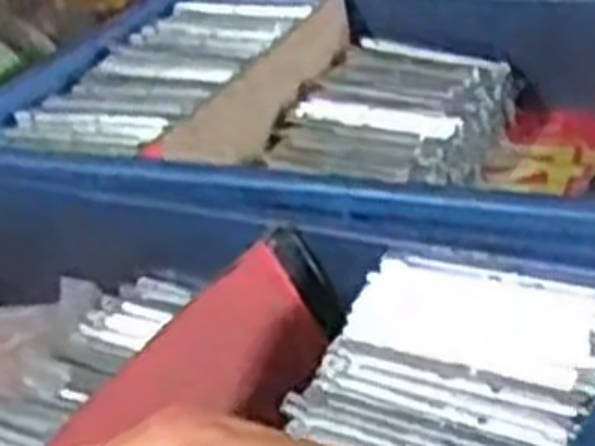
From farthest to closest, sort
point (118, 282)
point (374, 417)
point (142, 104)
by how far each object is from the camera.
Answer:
point (142, 104) > point (118, 282) > point (374, 417)

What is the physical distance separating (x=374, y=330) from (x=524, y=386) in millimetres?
58

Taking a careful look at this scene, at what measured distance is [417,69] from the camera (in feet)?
2.476

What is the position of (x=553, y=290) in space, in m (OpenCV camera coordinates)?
(0.093, 0.024, 0.477)

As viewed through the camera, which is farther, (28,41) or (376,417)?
(28,41)

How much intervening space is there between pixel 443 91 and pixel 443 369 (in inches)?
11.82

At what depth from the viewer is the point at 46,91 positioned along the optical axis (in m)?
0.714

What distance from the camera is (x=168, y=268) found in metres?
0.562

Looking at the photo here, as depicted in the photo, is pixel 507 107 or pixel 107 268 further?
pixel 507 107

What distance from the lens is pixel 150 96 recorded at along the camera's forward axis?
2.264ft

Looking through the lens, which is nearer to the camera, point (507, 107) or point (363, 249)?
point (363, 249)

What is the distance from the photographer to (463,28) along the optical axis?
830mm

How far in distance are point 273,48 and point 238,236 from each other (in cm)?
20.9

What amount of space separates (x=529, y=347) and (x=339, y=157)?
0.820 ft

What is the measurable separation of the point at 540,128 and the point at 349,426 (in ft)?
1.288

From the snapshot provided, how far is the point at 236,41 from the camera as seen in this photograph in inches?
29.22

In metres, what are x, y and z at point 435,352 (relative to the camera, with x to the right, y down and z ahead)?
(0.047, 0.044, 0.451)

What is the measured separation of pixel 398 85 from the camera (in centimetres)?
73.8

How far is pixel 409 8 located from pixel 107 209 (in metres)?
0.330

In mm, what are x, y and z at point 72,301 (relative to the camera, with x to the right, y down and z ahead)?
(-88, 31, 536)

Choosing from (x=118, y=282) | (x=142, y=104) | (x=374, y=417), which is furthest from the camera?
(x=142, y=104)

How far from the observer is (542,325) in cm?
45.9

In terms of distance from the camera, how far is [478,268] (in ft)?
1.598
